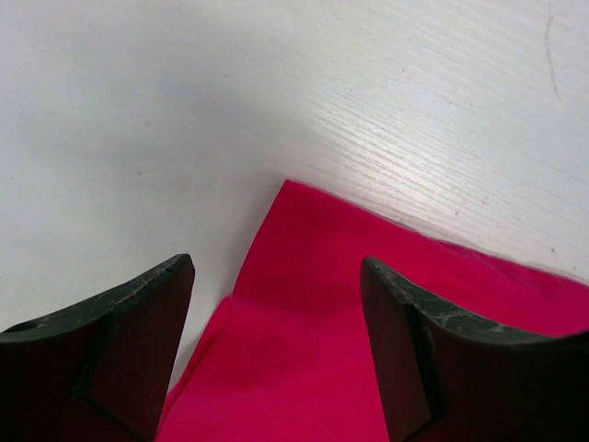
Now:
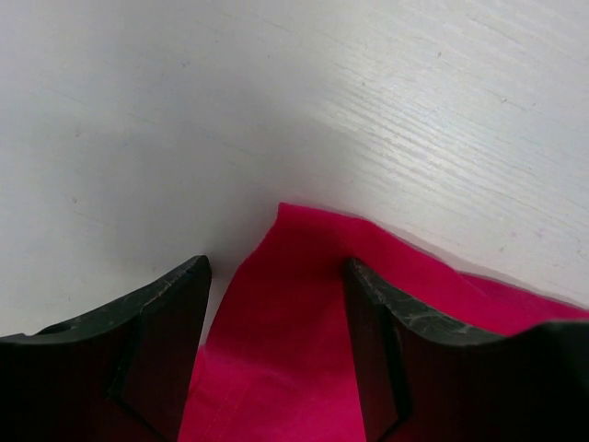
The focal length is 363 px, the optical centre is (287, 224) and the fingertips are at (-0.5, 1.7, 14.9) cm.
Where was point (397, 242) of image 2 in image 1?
[380, 216]
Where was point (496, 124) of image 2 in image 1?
[445, 119]
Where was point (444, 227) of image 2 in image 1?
[412, 196]
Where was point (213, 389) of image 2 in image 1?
[238, 329]
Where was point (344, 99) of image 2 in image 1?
[337, 100]
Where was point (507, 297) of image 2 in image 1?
[470, 259]
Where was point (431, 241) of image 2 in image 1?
[403, 207]
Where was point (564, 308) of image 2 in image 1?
[507, 261]
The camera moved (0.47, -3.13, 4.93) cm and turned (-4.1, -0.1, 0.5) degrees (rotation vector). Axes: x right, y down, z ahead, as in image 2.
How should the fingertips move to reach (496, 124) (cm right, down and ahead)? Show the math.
Match in image 1: (445, 119)
Lens distortion: small
Without the rotation = (445, 119) rotated by (4.1, 0.1, -0.5) degrees = (448, 89)
Parallax in x = 448 - 496 = -48 px
Pixels from centre = 448 - 287 = 161 px
Depth = (focal length * move right - pixels from centre * move ahead) / parallax = (363 * 0.47 - 161 * 4.93) / (-48) = (170.61 - 793.73) / (-48) = -623.12 / (-48) = 13.0 cm
Right of the camera = (x - centre x) * depth / focal length = (496 - 287) * 13.0 / 363 = 7.5 cm
Down from the camera = (y - centre y) * depth / focal length = (124 - 224) * 13.0 / 363 = -3.6 cm
Offset = (right, down, depth) - fingertips = (7.5, -3.6, 13.0) - (-0.5, 1.7, 14.9) = (8.0, -5.3, -1.9) cm
If I closed now, would that point be between the fingertips? no
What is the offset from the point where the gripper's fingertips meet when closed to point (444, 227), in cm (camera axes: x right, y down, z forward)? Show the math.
Match in image 1: (412, 196)
Lens distortion: small
Without the rotation = (412, 196) rotated by (4.1, 0.1, -0.5) degrees = (413, 169)
Parallax in y = 169 - 227 = -58 px
Pixels from centre = 169 - 224 = -55 px
Depth = (focal length * move down - pixels from centre * move ahead) / parallax = (363 * (-3.13) - (-55) * 4.93) / (-58) = (-1136.19 - (-271.15)) / (-58) = -865.04 / (-58) = 14.9 cm
Right of the camera = (x - centre x) * depth / focal length = (444 - 287) * 14.9 / 363 = 6.4 cm
Down from the camera = (y - centre y) * depth / focal length = (227 - 224) * 14.9 / 363 = 0.1 cm
Offset = (right, down, depth) - fingertips = (6.4, 0.1, 14.9) - (-0.5, 1.7, 14.9) = (6.9, -1.6, 0.0) cm
If I closed now, would that point be between the fingertips? no
